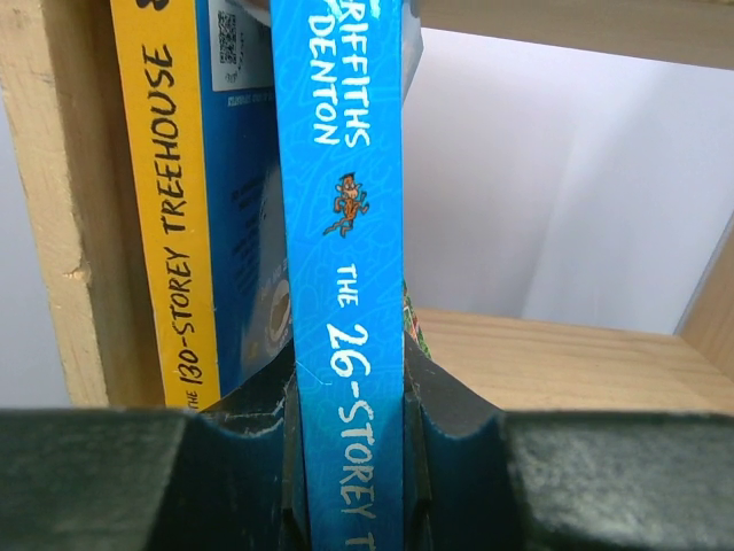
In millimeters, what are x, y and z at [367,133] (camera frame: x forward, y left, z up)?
(77, 0, 25)

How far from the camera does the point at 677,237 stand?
24.59 inches

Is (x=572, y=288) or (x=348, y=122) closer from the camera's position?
(x=348, y=122)

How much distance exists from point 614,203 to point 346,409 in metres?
0.578

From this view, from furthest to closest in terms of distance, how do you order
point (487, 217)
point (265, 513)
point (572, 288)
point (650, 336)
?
point (572, 288) > point (487, 217) > point (650, 336) > point (265, 513)

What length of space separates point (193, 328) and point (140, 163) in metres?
0.041

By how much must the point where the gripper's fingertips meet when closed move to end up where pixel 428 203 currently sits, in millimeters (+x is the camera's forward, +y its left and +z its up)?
(332, -66, 101)

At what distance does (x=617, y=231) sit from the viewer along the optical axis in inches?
23.09

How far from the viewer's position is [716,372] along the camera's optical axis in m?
0.332

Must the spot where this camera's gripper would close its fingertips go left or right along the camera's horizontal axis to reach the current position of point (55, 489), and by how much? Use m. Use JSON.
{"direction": "left", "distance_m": 0.020}

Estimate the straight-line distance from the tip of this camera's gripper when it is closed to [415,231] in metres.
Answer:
0.356

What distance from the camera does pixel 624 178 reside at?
0.546 metres

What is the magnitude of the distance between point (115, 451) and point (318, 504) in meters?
0.076

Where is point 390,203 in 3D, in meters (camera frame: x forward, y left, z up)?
(0.081, -0.004, 0.014)

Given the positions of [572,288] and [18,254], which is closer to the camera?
[18,254]

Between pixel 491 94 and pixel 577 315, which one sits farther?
pixel 577 315

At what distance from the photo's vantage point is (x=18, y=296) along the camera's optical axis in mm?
395

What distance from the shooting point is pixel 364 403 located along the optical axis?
0.092m

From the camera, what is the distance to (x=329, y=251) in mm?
84

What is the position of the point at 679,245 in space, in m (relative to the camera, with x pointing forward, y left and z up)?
(0.634, -0.446, 0.049)

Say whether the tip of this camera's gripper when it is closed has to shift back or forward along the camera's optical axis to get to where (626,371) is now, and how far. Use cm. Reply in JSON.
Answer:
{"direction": "forward", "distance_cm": 17.1}

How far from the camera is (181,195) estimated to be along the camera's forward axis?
0.101 metres

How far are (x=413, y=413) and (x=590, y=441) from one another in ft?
0.187

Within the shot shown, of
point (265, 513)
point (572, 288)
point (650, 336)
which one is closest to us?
point (265, 513)

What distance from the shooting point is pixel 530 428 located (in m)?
0.037

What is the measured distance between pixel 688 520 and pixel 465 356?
296 mm

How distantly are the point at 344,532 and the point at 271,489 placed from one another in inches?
1.95
